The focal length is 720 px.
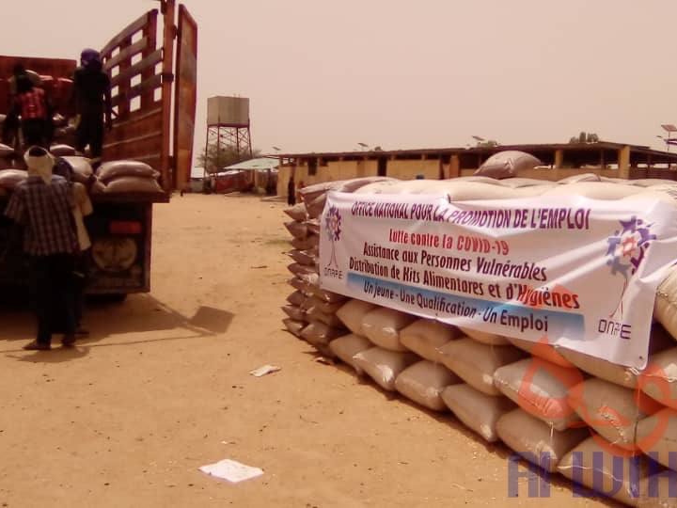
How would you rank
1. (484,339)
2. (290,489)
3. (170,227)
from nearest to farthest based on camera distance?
1. (290,489)
2. (484,339)
3. (170,227)

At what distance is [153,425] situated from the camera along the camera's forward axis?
13.3 feet

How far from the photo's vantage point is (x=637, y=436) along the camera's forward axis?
2.96 m

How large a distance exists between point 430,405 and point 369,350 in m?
0.81

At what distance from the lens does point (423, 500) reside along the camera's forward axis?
10.4ft

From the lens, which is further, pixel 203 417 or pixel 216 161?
pixel 216 161

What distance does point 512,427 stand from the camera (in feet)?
11.7

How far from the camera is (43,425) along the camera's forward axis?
13.1 ft

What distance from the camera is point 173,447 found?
3.72 metres

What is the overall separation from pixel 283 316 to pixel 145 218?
64.2 inches

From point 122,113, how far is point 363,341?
4.51 m

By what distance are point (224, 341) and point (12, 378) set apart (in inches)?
69.8

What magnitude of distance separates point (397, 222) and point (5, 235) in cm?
366

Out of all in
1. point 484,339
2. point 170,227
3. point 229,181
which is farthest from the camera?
point 229,181

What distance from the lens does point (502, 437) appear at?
3643 millimetres

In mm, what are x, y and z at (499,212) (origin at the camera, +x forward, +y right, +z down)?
(3828, 854, -222)

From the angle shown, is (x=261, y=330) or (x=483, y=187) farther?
(x=261, y=330)

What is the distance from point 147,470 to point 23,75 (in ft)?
17.7

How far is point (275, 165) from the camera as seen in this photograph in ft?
157

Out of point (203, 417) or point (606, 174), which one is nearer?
point (203, 417)

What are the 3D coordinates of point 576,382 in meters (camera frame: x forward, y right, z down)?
(3.34, 1.10, 0.59)

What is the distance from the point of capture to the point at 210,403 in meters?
4.48

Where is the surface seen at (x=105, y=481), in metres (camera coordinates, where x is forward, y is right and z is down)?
(3.28, -1.05, 1.02)
